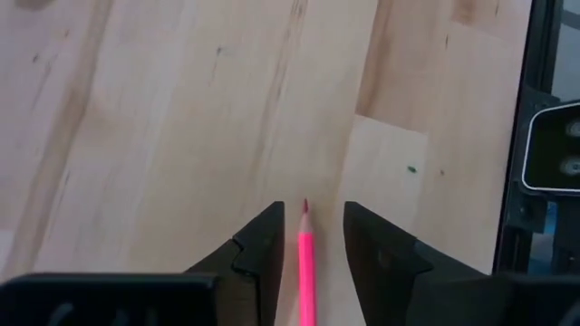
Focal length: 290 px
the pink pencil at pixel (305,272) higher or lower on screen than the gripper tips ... lower
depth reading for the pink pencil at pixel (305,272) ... 13.5 cm
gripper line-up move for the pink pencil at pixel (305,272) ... left: 0.4 cm, down: 3.7 cm
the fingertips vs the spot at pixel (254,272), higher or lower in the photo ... higher
